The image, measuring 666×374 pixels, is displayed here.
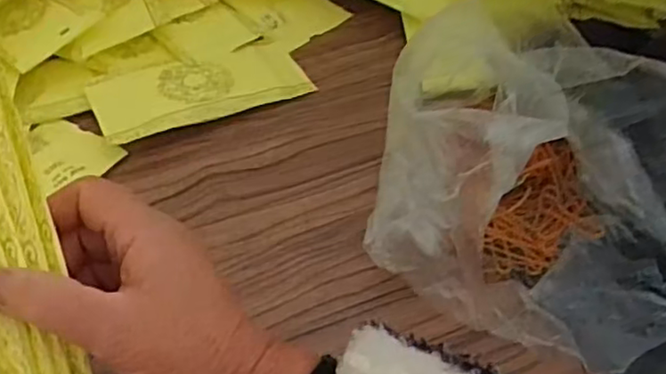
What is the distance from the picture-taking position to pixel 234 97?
0.534 m

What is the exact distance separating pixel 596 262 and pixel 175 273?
245 millimetres

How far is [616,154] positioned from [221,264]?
0.258 m

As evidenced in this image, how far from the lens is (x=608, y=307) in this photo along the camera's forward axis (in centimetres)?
36.1

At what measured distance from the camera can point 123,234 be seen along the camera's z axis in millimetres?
290

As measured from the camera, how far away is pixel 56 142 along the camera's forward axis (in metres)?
0.514

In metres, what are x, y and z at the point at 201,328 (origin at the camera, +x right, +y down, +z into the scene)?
(-0.056, 0.060, 0.279)

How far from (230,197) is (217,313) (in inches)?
7.89

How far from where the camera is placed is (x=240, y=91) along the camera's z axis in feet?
1.768

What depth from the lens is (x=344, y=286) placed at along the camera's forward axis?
419mm

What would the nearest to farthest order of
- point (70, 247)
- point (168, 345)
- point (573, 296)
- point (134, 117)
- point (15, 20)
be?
point (168, 345) → point (70, 247) → point (573, 296) → point (134, 117) → point (15, 20)

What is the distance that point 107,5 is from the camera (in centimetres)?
58.4

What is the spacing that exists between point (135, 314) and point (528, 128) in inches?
8.35

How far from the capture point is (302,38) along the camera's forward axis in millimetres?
602

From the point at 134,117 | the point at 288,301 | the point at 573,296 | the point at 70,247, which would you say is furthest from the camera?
the point at 134,117

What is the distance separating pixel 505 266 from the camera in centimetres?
40.5

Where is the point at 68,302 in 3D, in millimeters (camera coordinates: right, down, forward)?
(-106, 46, 263)

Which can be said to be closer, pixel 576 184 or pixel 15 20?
pixel 576 184

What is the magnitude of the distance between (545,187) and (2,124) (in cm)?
32.5

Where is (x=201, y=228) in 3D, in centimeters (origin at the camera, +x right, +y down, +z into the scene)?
(-9.2, 2.9, 45.8)

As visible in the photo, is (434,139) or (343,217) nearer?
(434,139)

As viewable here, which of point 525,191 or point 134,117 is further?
point 134,117

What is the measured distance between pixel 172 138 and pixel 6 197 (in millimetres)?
243
